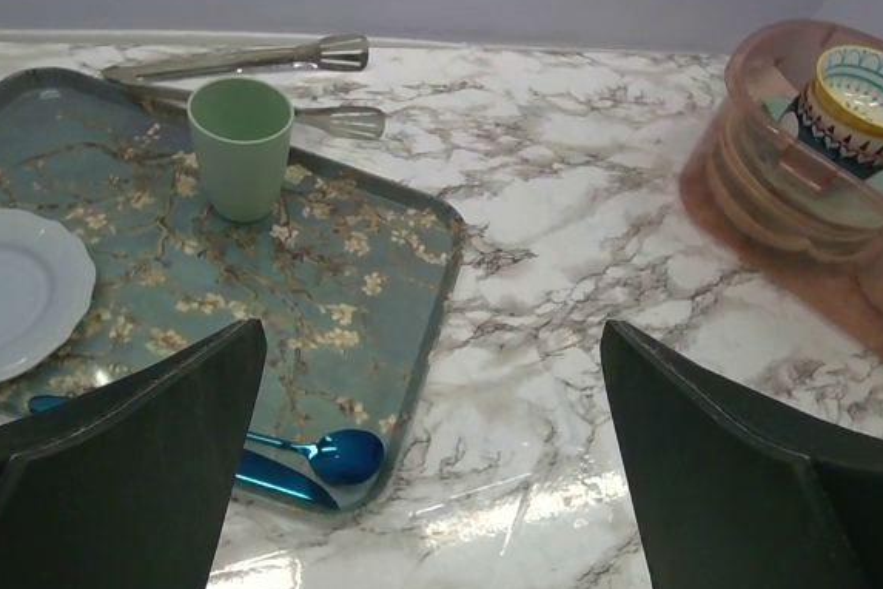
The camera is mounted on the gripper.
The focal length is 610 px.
the green cup_width: 69 millimeters.
the green cup maximum length: 118 millimeters.
the green cup distance from viewpoint: 498 millimeters.
